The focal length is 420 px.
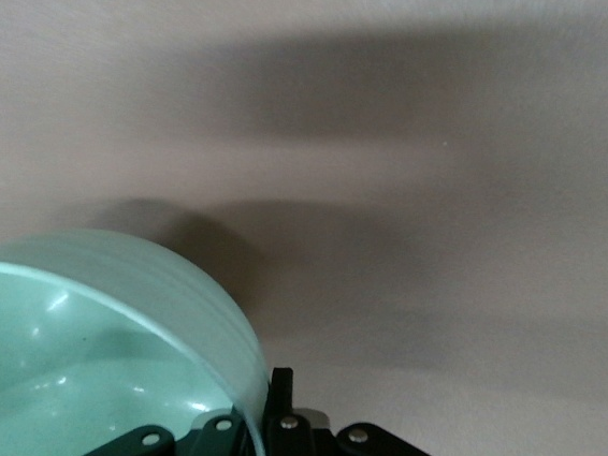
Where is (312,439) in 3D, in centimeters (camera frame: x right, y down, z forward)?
(0.2, 5.6, 10.8)

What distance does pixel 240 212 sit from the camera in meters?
0.17

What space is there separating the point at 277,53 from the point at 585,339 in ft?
0.48

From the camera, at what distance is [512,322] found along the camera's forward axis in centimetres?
15.4

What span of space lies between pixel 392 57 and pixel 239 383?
0.351 ft

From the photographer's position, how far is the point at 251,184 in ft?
0.53

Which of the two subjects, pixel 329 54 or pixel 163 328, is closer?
pixel 163 328

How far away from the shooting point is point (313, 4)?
0.13 m

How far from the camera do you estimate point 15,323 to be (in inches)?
6.29

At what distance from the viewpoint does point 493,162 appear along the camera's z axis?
0.13 meters

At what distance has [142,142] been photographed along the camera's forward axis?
16.7 cm

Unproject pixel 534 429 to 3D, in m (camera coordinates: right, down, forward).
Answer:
(0.095, 0.084, 0.170)

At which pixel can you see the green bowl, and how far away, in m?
(78, 356), 0.178 m

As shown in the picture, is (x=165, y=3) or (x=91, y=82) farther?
(x=91, y=82)

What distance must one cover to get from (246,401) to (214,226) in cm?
8.1

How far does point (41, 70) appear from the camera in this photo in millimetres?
167

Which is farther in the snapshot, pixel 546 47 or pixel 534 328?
pixel 534 328

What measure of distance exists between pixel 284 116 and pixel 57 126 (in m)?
0.10
